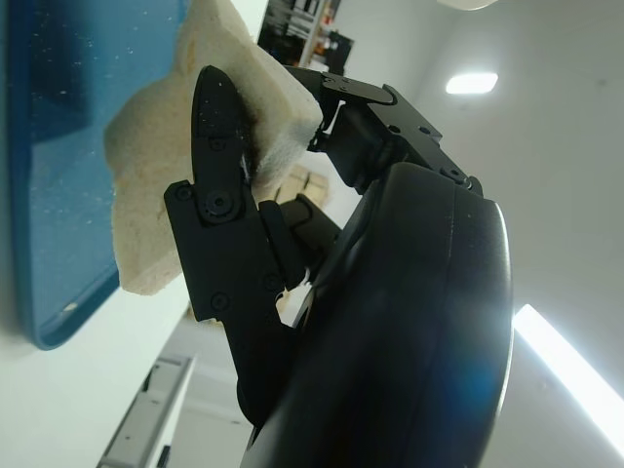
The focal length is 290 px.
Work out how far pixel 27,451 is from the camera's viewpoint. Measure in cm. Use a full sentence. Pixel 27,451 has a depth from the camera of 21.0 cm.
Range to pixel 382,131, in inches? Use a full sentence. Pixel 382,131 is at a depth of 3.8 in.
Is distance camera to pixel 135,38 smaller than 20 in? yes
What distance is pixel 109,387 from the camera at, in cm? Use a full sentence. The distance from the camera to pixel 109,387 is 35.5 cm.
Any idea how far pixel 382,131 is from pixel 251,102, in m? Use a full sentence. distance from pixel 382,131 to pixel 251,102 is roughly 0.044 m
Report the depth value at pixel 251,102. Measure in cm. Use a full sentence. Measured from the camera, pixel 251,102 is 9.3 cm away.
